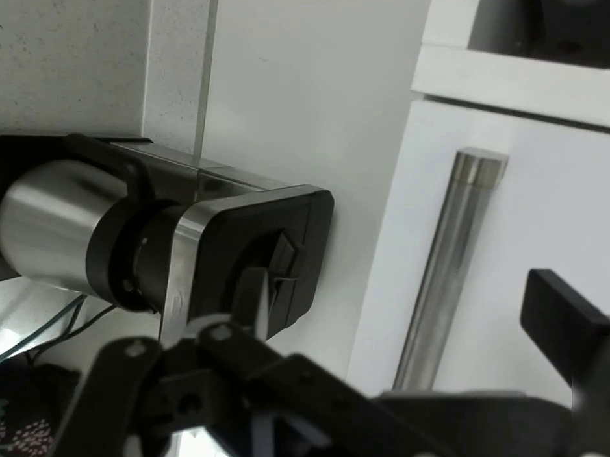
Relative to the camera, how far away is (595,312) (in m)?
0.127

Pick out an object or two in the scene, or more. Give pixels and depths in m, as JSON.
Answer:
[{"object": "handle", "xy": [442, 276], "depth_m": 0.187}, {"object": "door", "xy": [585, 210], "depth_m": 0.184}]

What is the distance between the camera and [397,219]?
0.220m

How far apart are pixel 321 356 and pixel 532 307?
57.2 cm

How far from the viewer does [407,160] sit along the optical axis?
214 millimetres

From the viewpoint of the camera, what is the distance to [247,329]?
4.85 inches

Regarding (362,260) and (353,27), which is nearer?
(353,27)

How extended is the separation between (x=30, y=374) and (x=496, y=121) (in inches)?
40.12

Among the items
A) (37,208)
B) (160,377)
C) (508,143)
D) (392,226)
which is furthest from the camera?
(37,208)

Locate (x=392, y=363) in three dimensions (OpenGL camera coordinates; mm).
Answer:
(42, -65, -230)

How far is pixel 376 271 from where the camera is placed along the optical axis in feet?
0.758

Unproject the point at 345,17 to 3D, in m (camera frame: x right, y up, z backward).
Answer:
(0.050, 0.259, -0.588)

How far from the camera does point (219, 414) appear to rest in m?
0.115

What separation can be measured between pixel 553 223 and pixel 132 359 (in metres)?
0.164

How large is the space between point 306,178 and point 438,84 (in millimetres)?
457

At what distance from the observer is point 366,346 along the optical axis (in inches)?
9.43

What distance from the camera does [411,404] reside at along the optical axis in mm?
92

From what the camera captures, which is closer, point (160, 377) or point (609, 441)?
point (609, 441)
